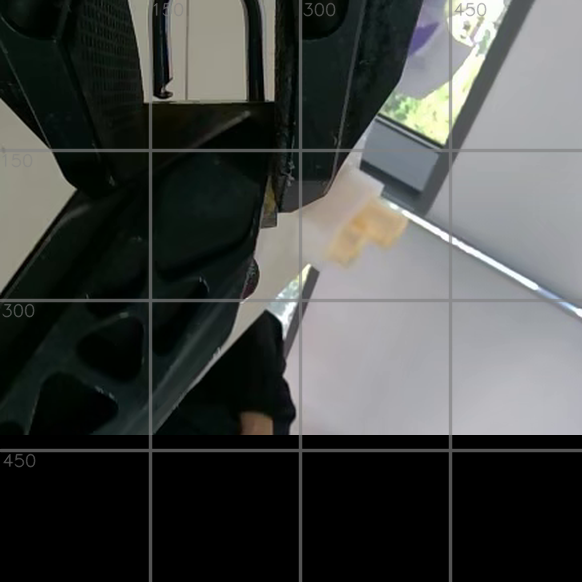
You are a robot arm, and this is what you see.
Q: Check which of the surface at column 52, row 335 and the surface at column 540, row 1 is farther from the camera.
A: surface at column 540, row 1
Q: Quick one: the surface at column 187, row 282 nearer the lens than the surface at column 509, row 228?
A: yep
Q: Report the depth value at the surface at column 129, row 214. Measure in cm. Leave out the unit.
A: 7.0
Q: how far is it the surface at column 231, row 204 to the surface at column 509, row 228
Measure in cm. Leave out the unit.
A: 92.4
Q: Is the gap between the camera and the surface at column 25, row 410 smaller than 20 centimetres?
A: yep
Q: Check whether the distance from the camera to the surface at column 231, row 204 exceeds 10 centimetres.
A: nope
